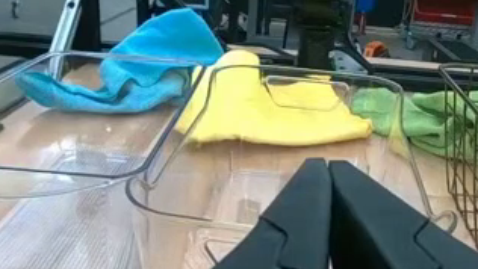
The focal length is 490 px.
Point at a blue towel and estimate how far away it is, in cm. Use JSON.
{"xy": [176, 38], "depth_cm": 65.6}
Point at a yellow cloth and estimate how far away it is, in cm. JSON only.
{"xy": [286, 112], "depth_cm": 55.3}
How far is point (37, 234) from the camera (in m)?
0.364
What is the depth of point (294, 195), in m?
0.084
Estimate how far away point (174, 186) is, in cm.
44.5
